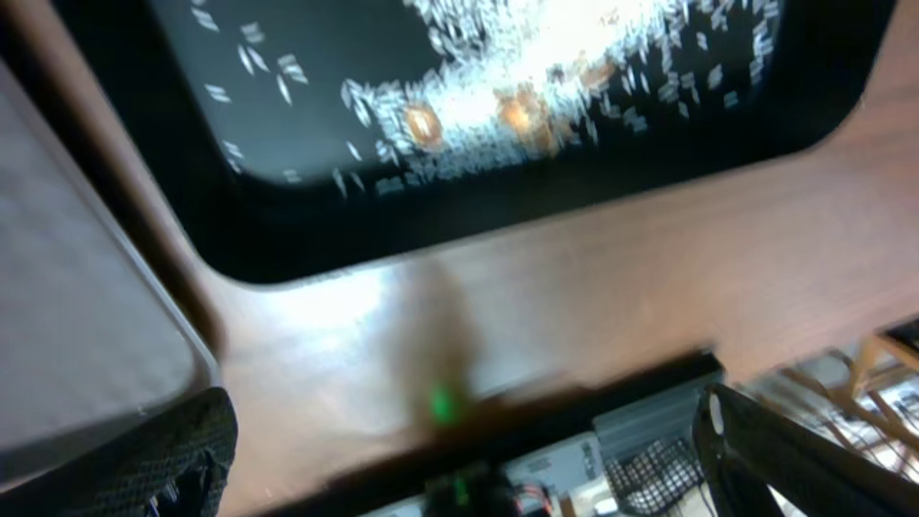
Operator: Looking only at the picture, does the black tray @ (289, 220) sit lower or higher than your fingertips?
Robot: higher
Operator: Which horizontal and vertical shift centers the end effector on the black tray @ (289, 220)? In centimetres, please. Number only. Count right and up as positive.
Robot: (-7.4, 0.0)
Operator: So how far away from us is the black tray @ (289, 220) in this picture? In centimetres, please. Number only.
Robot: 20.5
